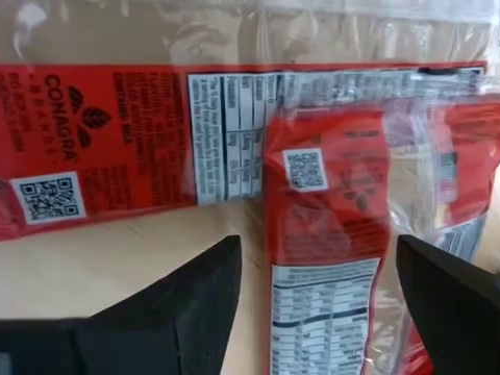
Operator: Shift needed to aim at the popcorn bag at 123,93, excluding any forward motion?
Robot: Move the gripper 5.3 centimetres left and 4.9 centimetres up.
Operator: Range to the small printed code square at 49,196?
Robot: Estimated at 8.6 centimetres.
Operator: How big is the sideways gap from the hand to the small printed code square at 49,196, and which way?
Robot: About 7.3 centimetres left, I think.
Operator: In the gripper's own coordinates, how far up or down is the small printed code square at 49,196 from its approach axis?
Robot: Target offset 2.4 centimetres up.
